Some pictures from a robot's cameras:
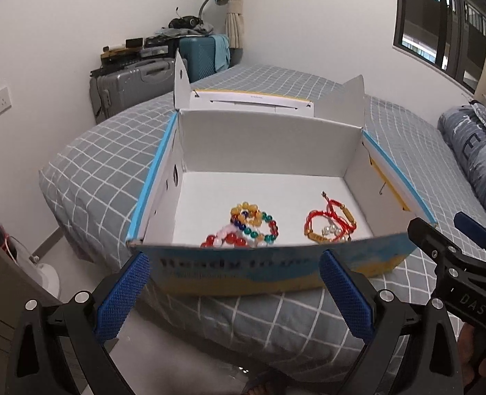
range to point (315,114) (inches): 22
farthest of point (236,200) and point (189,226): point (236,200)
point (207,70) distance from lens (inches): 40
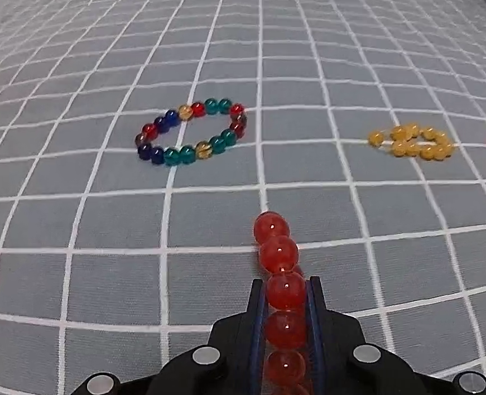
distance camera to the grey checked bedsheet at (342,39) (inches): 13
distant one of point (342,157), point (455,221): point (342,157)
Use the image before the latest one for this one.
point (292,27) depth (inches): 39
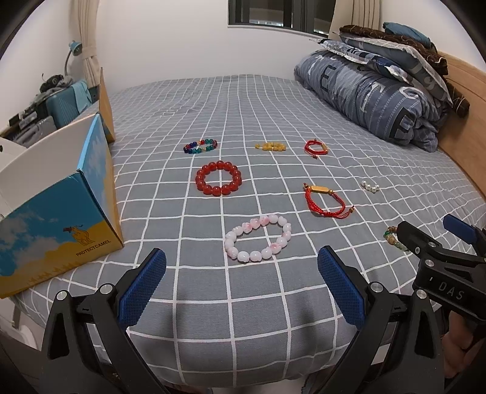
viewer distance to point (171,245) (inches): 8
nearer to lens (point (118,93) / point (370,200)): point (370,200)
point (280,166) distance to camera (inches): 13
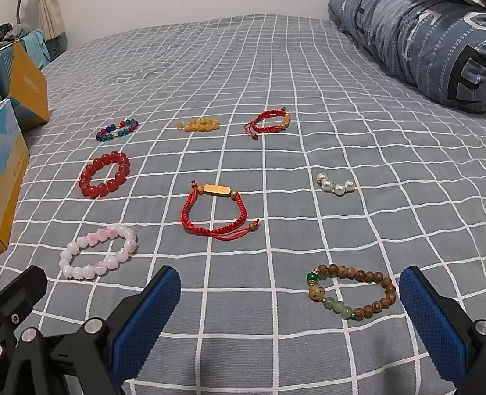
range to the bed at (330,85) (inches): 20
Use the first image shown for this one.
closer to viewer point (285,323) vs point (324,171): point (285,323)
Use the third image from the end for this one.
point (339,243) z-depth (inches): 6
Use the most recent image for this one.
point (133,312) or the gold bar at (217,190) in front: point (133,312)
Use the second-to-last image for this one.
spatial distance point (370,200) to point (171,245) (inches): 12
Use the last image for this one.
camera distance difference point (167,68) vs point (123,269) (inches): 19
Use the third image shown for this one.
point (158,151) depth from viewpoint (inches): 14
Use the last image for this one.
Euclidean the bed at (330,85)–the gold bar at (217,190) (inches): 15
